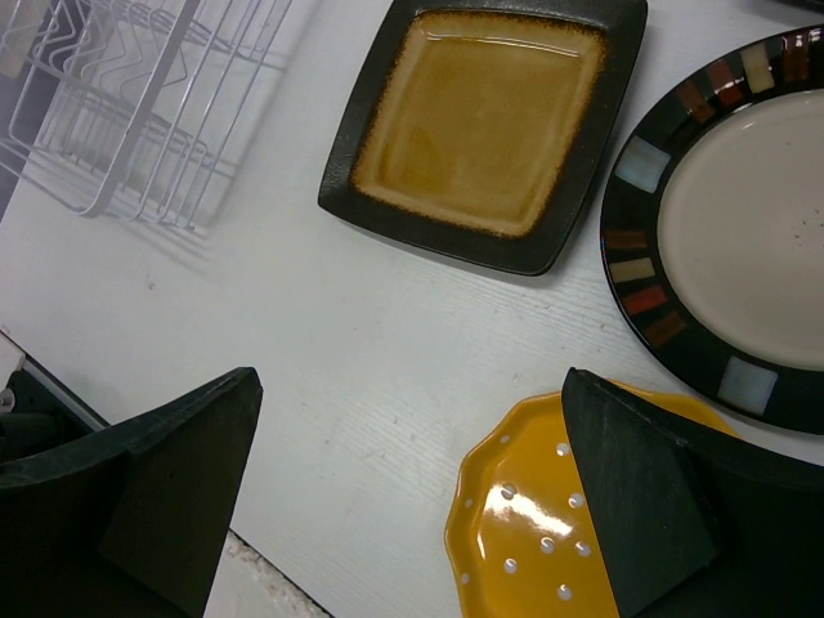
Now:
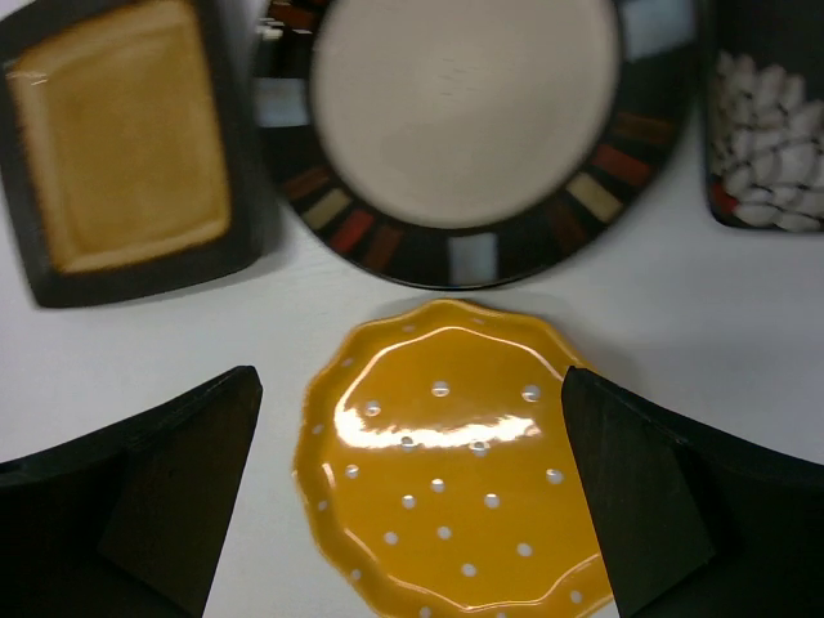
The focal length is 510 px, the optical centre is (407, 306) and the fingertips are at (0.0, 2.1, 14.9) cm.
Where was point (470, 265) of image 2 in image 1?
[741, 390]
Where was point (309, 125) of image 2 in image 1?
[656, 196]
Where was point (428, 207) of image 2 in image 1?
[723, 319]
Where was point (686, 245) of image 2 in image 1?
out of view
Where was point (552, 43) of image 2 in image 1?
out of view
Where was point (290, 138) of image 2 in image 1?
[634, 197]
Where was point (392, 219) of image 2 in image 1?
[686, 311]
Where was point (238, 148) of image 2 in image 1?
[585, 181]
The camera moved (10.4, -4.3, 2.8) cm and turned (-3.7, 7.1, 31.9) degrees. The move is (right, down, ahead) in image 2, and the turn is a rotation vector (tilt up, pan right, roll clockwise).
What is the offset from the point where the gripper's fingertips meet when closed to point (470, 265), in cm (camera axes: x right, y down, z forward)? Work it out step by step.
In image 1: (741, 390)
Lens distortion: small
Without the rotation = (741, 390) rotated by (3.7, -7.1, -31.9) degrees = (646, 194)
Parallax in x = 646 - 470 = 176 px
Pixels from centre = 646 - 407 = 239 px
Depth = (focal length * move right - pixels from centre * move ahead) / parallax = (510 * 10.4 - 239 * 2.8) / 176 = (5304 - 669.2) / 176 = 4634.8 / 176 = 26.3 cm
Right of the camera = (x - centre x) * depth / focal length = (470 - 407) * 26.3 / 510 = 3.2 cm
Down from the camera = (y - centre y) * depth / focal length = (265 - 306) * 26.3 / 510 = -2.1 cm
Offset = (right, down, depth) - fingertips = (3.2, -2.1, 26.3) - (0.0, 2.1, 14.9) = (3.2, -4.2, 11.4) cm
Between the fingers? no
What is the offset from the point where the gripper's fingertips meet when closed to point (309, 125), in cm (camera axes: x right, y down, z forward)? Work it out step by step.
In image 1: (656, 196)
Lens distortion: small
Without the rotation = (656, 196) rotated by (3.7, -7.1, -31.9) degrees = (489, 71)
Parallax in x = 489 - 309 = 180 px
Pixels from centre = 489 - 407 = 82 px
Depth = (focal length * move right - pixels from centre * move ahead) / parallax = (510 * 10.4 - 82 * 2.8) / 180 = (5304 - 229.6) / 180 = 5074.4 / 180 = 28.2 cm
Right of the camera = (x - centre x) * depth / focal length = (309 - 407) * 28.2 / 510 = -5.4 cm
Down from the camera = (y - centre y) * depth / focal length = (125 - 306) * 28.2 / 510 = -10.0 cm
Offset = (right, down, depth) - fingertips = (-5.4, -10.0, 28.2) - (0.0, 2.1, 14.9) = (-5.4, -12.1, 13.3) cm
Between the fingers? no
